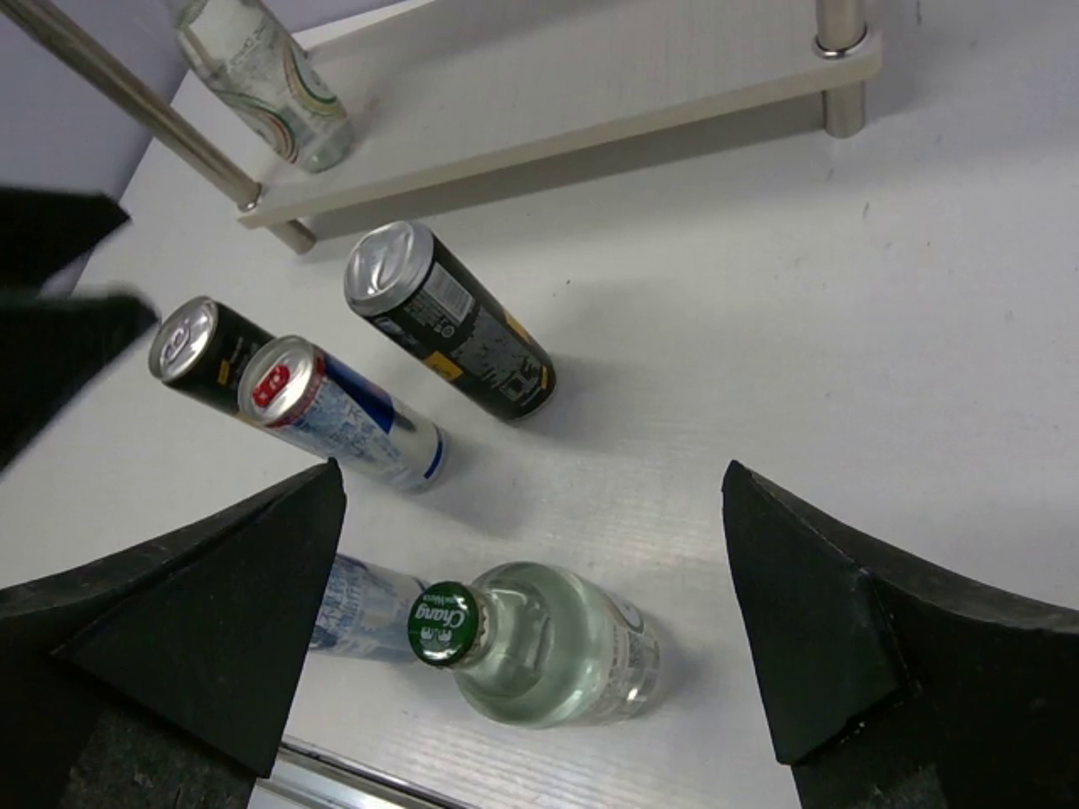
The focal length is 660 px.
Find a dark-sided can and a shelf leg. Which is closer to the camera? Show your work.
Dark-sided can: at (204, 346), depth ≈ 36.5 cm
Shelf leg: at (69, 42), depth ≈ 41.9 cm
Compare the depths: 36.5 < 41.9
Closer: dark-sided can
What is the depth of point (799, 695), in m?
0.102
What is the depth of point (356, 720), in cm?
39.9
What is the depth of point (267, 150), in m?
0.572
